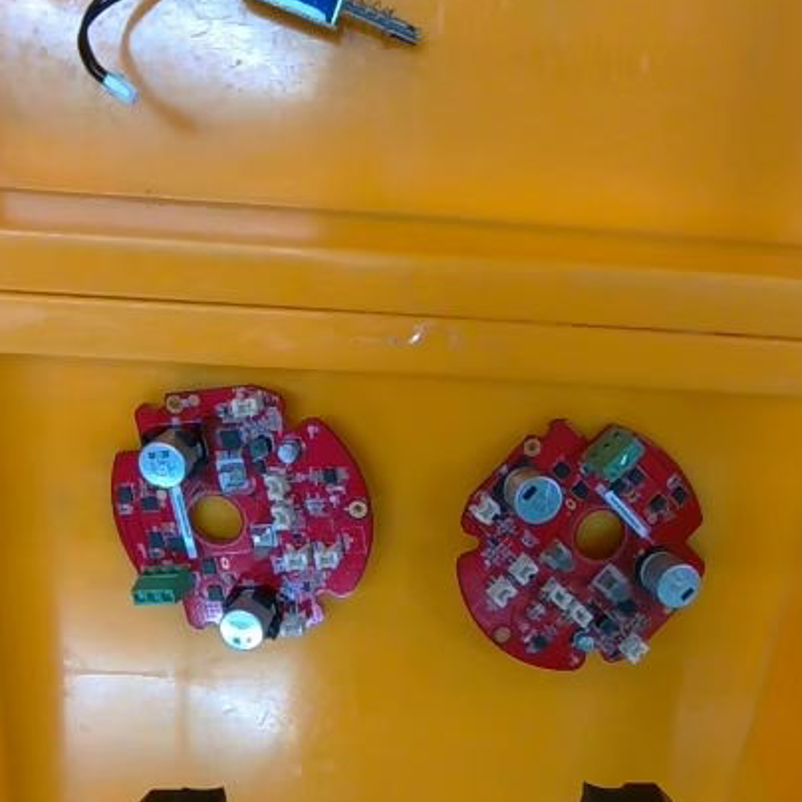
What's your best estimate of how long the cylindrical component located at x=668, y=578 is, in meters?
around 0.021 meters
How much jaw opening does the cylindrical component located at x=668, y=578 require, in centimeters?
1.5 centimeters, roughly.
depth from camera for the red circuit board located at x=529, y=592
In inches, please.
The depth is 10.9 inches.
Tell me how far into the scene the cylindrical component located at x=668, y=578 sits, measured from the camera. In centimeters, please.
Approximately 26.9 centimeters.
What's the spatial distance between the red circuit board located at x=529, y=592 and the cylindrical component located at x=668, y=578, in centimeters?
About 4.8 centimeters apart.
